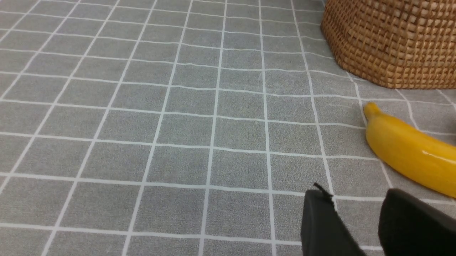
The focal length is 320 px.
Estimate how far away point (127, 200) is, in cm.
22.3
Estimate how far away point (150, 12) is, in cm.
42.0
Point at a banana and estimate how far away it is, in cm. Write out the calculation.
Position in the image: (410, 149)
Opposite edges: (399, 173), (421, 131)
Apparent size = sqrt((421 - 399)^2 + (173 - 131)^2) = 47 px
Real size ≈ 3.6 cm
Depth = focal length * real size / apparent size = 320 * 3.6 / 47 = 24.5 cm
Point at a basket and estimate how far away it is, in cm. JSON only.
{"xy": [392, 43], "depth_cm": 31.1}
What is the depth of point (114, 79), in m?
0.32
